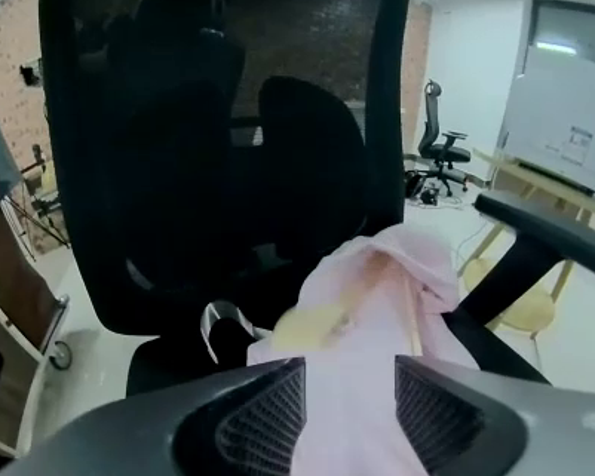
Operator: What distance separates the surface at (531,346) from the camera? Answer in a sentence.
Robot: The surface at (531,346) has a depth from the camera of 55.8 cm.
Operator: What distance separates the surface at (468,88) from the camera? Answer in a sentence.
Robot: The surface at (468,88) has a depth from the camera of 199.6 cm.
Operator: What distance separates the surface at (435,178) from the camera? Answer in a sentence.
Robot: The surface at (435,178) has a depth from the camera of 209.3 cm.
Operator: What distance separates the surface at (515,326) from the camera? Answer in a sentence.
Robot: The surface at (515,326) has a depth from the camera of 43.4 cm.
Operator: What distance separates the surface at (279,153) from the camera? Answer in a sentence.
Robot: The surface at (279,153) has a depth from the camera of 27.4 cm.
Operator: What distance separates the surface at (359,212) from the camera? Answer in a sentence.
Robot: The surface at (359,212) has a depth from the camera of 33.8 cm.
